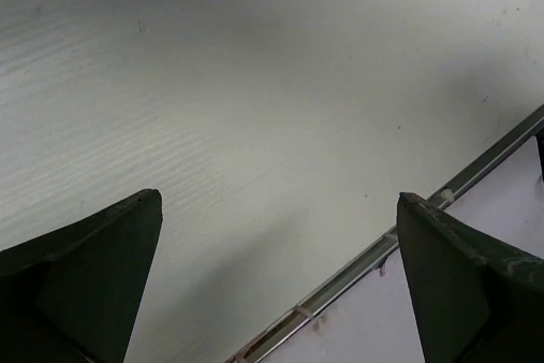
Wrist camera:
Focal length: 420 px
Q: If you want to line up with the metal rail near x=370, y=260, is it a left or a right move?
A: Right.
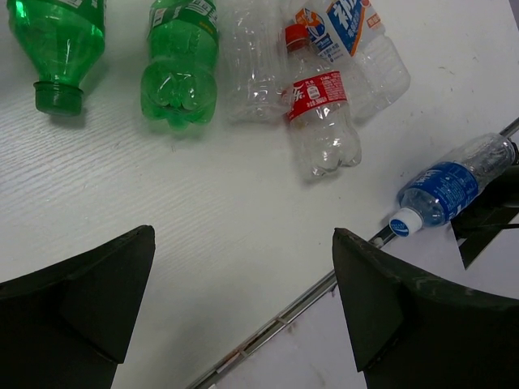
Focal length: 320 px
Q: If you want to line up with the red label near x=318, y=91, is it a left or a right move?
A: Right.
